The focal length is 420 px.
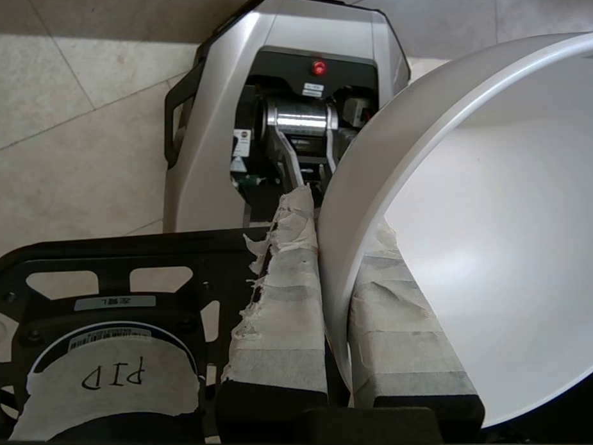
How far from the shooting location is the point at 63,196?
3.480ft

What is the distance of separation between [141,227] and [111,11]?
536mm

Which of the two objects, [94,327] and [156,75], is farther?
[156,75]

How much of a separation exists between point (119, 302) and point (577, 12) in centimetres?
149.1

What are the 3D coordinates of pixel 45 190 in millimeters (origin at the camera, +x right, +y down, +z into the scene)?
(-631, -80, 1042)

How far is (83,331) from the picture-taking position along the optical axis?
0.21 m

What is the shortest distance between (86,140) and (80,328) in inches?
36.55

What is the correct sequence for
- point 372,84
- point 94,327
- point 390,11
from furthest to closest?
point 390,11, point 372,84, point 94,327

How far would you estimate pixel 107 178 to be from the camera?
3.511ft

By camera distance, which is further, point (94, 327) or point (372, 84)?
point (372, 84)

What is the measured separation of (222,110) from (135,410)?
0.72 meters

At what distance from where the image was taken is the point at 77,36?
2.981 ft

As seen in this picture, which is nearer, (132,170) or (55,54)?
(55,54)

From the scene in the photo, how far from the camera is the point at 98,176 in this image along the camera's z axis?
1062 mm

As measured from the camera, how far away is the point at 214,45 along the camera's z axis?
0.79 metres

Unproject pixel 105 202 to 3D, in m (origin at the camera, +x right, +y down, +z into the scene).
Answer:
(-0.505, -0.051, 1.099)

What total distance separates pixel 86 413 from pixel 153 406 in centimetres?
2.6

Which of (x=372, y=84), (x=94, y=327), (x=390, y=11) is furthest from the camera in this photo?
(x=390, y=11)

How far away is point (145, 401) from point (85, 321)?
0.06m

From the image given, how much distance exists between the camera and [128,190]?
1.10 metres

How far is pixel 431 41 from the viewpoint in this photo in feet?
3.72

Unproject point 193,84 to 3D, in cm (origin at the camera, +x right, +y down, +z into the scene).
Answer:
(-20.1, -26.8, 81.5)

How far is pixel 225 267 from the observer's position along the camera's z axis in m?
0.25
